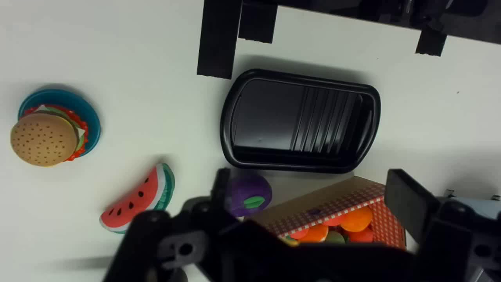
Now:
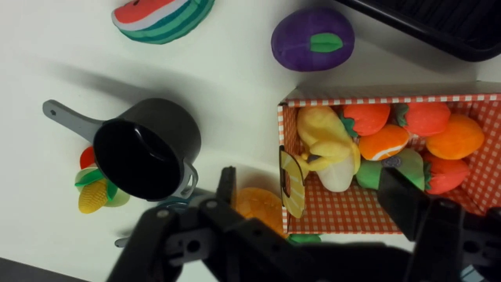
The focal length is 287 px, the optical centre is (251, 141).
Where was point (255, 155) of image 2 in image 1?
hidden
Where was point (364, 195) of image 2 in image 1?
hidden
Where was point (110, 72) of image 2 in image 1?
[103, 253]
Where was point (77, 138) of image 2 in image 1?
out of view
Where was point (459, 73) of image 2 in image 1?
[343, 175]
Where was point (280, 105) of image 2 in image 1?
hidden
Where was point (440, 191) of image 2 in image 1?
hidden
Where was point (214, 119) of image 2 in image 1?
hidden
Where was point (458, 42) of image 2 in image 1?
[332, 166]
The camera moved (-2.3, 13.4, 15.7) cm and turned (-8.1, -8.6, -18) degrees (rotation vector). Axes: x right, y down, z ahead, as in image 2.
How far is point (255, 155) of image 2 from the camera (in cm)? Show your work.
Match in image 1: hidden, so can't triangulate
Depth ≈ 42.5 cm
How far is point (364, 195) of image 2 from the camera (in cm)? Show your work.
Match in image 1: hidden, so can't triangulate
Depth ≈ 39.5 cm
